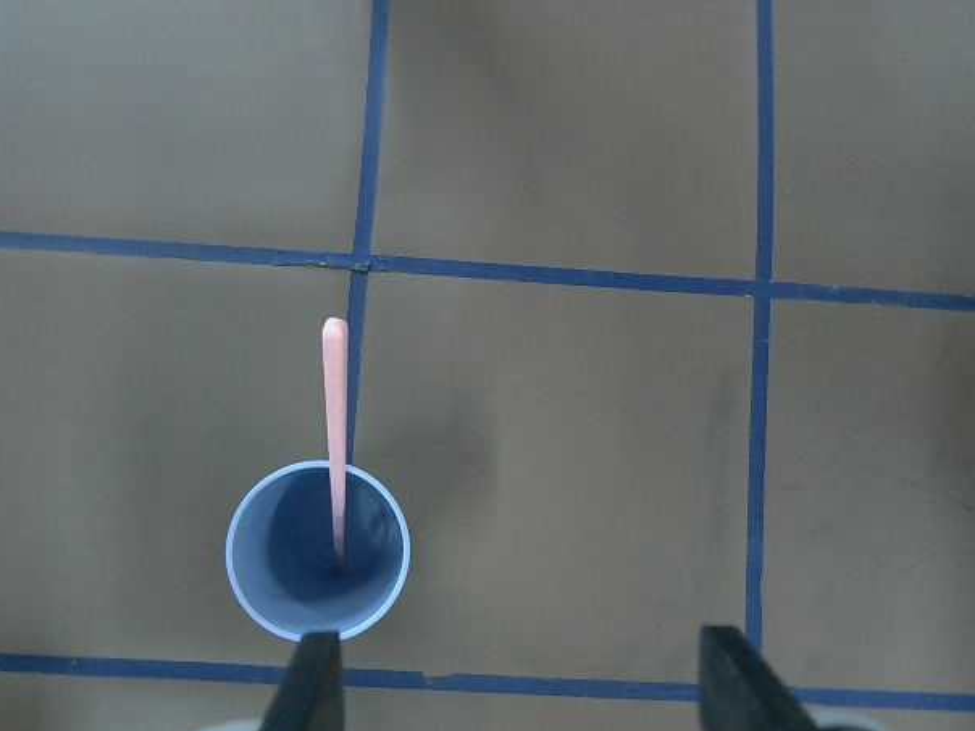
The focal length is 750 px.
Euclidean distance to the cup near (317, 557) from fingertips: 0.283 m
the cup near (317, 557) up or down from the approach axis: down
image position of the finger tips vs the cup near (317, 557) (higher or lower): lower
